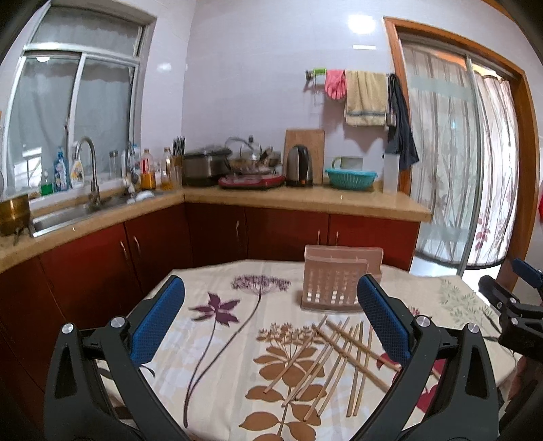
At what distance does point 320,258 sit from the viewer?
0.42 metres

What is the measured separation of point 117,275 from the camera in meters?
0.65

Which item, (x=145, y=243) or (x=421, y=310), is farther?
(x=145, y=243)

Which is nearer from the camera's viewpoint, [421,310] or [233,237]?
[421,310]

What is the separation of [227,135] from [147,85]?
0.79 m

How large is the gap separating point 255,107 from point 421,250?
1.64 metres

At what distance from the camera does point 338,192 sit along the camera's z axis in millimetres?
958

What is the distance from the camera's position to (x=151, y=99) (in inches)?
48.15

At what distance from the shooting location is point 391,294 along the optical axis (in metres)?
0.49

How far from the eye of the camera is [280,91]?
1.23 meters

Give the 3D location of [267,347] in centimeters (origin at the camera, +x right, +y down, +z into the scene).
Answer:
(-0.6, 25.3, 35.7)

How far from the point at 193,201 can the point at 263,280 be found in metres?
0.60

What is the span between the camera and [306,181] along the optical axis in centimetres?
107.5

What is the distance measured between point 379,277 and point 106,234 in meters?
0.88

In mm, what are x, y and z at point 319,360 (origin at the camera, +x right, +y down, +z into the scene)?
(89, 263, 317)

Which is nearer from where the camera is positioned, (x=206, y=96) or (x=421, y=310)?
(x=421, y=310)

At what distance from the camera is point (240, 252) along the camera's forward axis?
0.98 metres
